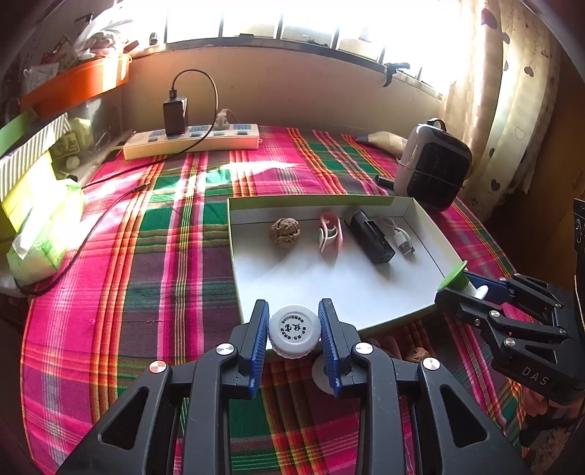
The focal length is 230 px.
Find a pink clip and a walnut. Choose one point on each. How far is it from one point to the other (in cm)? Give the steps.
Pink clip: at (329, 231), depth ≈ 22.9 cm
Walnut: at (285, 231), depth ≈ 20.4 cm
Offset across the image ≈ 4.5 cm
Depth offset = 22.9 - 20.4 = 2.5 cm
Straight-line distance = √(offset across the image² + depth offset²) = √(4.5² + 2.5²) = 5.1 cm
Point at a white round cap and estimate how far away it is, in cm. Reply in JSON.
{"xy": [295, 327], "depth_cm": 10.6}
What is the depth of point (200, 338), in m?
0.151
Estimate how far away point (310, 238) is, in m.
0.236
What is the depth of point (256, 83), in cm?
43.1
